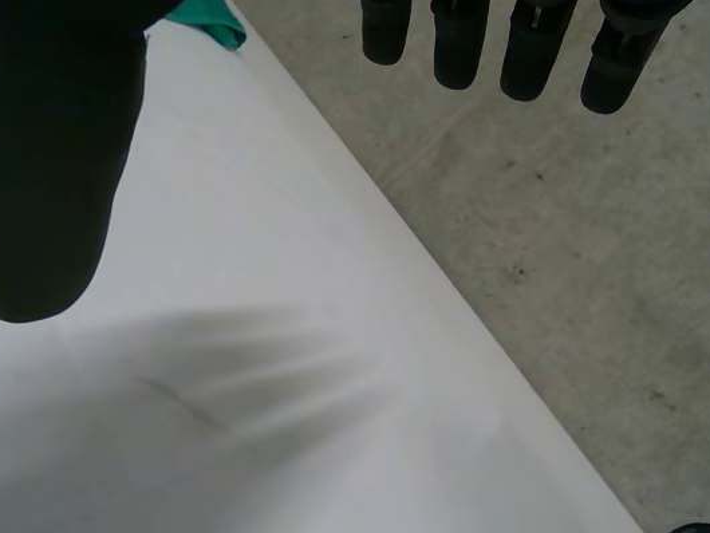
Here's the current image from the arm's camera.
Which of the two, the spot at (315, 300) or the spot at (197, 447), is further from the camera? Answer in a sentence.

My answer is the spot at (315, 300).

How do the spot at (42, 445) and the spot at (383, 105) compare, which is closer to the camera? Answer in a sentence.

The spot at (42, 445) is in front.

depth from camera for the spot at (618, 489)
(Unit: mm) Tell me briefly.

Maybe 591 millimetres.

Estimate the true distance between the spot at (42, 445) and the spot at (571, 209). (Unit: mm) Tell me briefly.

About 593 millimetres.

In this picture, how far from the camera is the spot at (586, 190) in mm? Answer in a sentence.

Its depth is about 614 millimetres.

